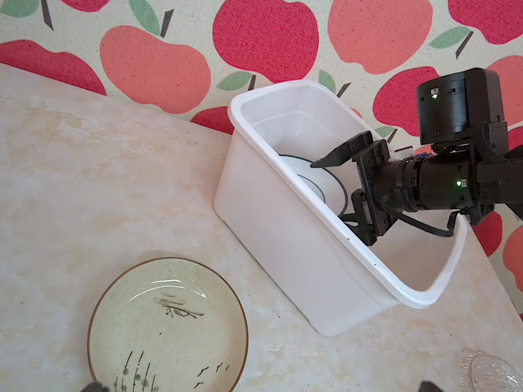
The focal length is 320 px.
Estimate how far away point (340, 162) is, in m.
0.395
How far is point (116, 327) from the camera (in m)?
0.358
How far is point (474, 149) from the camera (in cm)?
30.0
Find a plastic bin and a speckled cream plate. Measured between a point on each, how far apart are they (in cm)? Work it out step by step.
Plastic bin: at (344, 280), depth: about 37.8 cm
Speckled cream plate: at (169, 331), depth: about 38.0 cm
Difference across the image: about 21.9 cm
Depth difference = 38.0 - 37.8 = 0.2 cm
Straight-line distance = sqrt(difference across the image^2 + depth difference^2) = sqrt(21.9^2 + 0.2^2) = 21.9 cm
